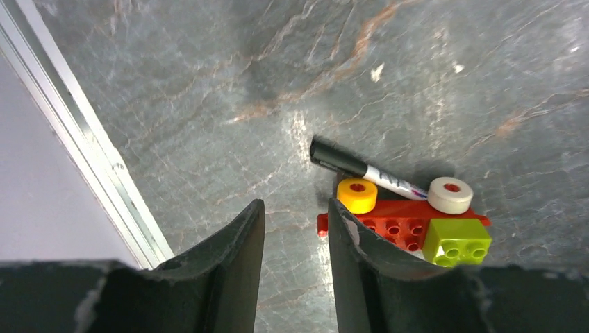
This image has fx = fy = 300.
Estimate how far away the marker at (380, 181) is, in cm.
21.8
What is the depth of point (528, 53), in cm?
17.2
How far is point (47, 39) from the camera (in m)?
0.17
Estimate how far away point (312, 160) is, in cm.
20.1
